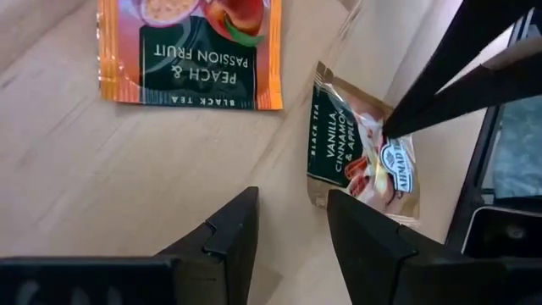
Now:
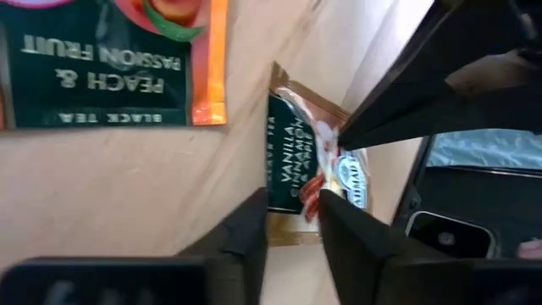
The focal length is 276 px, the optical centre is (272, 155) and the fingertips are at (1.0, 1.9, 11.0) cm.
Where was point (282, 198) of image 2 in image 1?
[326, 170]
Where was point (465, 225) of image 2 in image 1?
[537, 219]
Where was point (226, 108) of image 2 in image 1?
[282, 97]
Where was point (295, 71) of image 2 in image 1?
[338, 69]
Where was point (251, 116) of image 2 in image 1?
[303, 104]
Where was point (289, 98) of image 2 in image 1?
[333, 92]
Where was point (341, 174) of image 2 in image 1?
[386, 159]
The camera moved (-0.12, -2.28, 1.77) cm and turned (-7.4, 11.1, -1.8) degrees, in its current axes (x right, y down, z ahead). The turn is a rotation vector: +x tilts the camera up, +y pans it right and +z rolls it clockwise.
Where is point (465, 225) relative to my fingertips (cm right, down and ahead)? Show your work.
Same point in image 1: (537, 219)
Lens distortion: small
Corrected for the turn = (537, 219) rotated by (7.4, -11.1, 1.8) degrees = (444, 182)
Parallax in y = 182 - 225 = -43 px
Pixels from centre = 182 - 155 = 27 px
Depth = (focal length * move down - pixels from centre * move ahead) / parallax = (276 * (-2.28) - 27 * 1.77) / (-43) = (-629.28 - 47.79) / (-43) = -677.07 / (-43) = 15.7 cm
Right of the camera ~ 11.1 cm
Down from the camera ~ 4.1 cm
From the fingertips = (right, down, depth) - fingertips = (11.1, 4.1, 15.7) - (1.0, 1.9, 11.0) = (10.1, 2.2, 4.7) cm
Would closing now pinch that exact spot? no
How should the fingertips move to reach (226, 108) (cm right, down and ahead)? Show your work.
Same point in image 1: (282, 97)
Lens distortion: small
Corrected for the turn = (282, 97) rotated by (7.4, -11.1, 1.8) degrees = (230, 57)
Parallax in y = 57 - 108 = -51 px
Pixels from centre = 57 - 155 = -98 px
Depth = (focal length * move down - pixels from centre * move ahead) / parallax = (276 * (-2.28) - (-98) * 1.77) / (-51) = (-629.28 - (-173.46)) / (-51) = -455.82 / (-51) = 8.9 cm
Right of the camera = (x - centre x) * depth / focal length = (226 - 272) * 8.9 / 276 = -1.5 cm
Down from the camera = (y - centre y) * depth / focal length = (108 - 155) * 8.9 / 276 = -1.5 cm
From the fingertips = (right, down, depth) - fingertips = (-1.5, -1.5, 8.9) - (1.0, 1.9, 11.0) = (-2.5, -3.4, -2.1) cm
Would closing now pinch that exact spot? no
